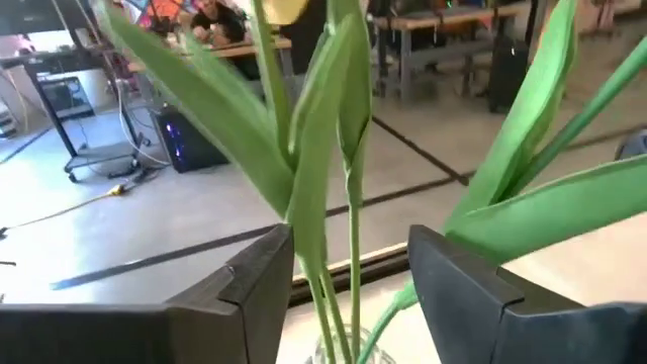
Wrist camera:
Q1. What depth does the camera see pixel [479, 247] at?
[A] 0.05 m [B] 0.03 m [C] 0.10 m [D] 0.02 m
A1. C

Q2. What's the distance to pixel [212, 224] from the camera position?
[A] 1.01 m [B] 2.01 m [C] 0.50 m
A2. B

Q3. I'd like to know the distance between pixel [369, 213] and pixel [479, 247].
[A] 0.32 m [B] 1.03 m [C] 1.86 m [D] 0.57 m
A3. C

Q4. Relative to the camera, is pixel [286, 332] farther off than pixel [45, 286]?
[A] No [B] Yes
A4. A

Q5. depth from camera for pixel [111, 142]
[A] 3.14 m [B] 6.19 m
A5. A

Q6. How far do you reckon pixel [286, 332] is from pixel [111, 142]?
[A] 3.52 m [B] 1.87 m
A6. A

